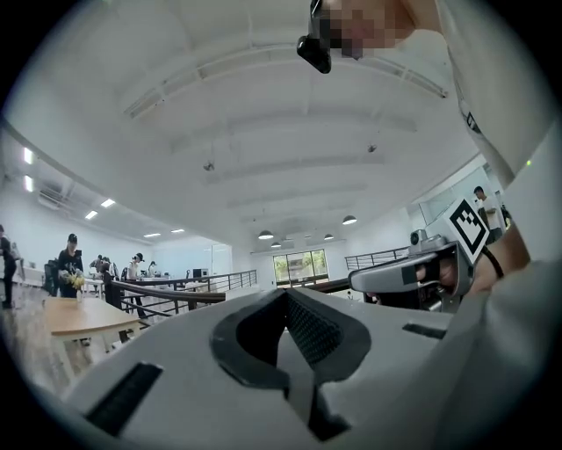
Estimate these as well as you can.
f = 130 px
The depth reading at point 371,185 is 4.6 metres.
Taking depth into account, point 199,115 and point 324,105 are 2.3 metres apart.
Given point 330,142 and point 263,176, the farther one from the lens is point 263,176.
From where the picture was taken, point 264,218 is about 6.3 metres away.
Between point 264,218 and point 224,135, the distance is 4.3 metres.
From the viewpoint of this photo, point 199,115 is 1.7 metres away.
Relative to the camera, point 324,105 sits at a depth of 1.9 metres.
